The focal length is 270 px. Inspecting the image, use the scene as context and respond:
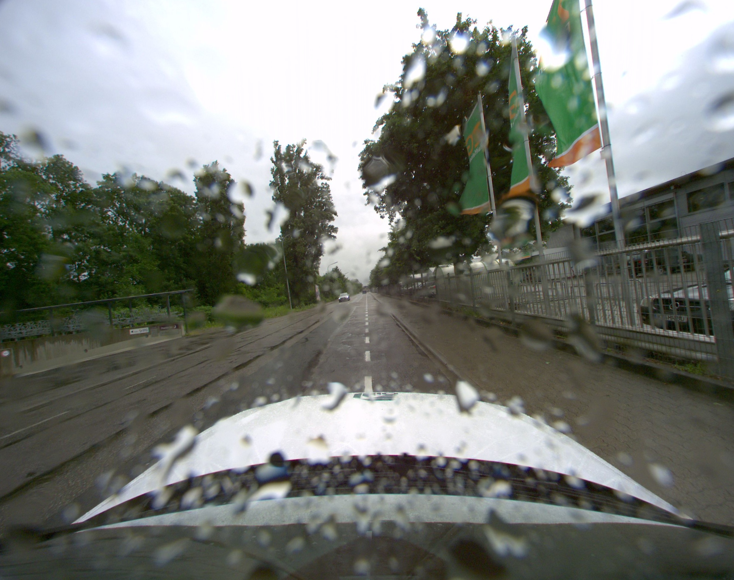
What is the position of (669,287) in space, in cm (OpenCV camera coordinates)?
(383, -1, 354)

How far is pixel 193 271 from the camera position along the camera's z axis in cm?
4932

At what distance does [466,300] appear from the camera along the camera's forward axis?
11.1 metres

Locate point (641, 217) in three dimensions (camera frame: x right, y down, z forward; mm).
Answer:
(30233, -7893, 30834)

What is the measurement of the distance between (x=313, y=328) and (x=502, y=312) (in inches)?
310

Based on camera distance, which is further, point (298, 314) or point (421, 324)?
point (298, 314)

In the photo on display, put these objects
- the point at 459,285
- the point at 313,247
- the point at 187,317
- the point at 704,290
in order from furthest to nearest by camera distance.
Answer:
1. the point at 313,247
2. the point at 187,317
3. the point at 459,285
4. the point at 704,290

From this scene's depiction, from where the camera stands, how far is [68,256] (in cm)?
3087

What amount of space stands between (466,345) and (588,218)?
32.2 metres

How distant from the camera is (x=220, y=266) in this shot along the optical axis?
45459 mm

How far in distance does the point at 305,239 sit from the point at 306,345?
39.2 metres

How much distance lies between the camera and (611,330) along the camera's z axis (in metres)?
4.39

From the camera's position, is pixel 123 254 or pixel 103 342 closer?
pixel 103 342

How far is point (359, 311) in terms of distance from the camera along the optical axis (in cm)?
1969

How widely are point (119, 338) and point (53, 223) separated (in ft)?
92.7

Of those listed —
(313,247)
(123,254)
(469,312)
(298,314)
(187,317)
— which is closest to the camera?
(469,312)

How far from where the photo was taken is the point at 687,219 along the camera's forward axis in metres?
20.5

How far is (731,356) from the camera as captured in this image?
9.53 ft

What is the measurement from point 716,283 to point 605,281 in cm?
139

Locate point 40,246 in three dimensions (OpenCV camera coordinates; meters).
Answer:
(-29.61, -3.69, 24.49)

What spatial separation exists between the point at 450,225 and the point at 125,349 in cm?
2074

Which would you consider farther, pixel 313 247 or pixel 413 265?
pixel 313 247

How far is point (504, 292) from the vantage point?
785cm
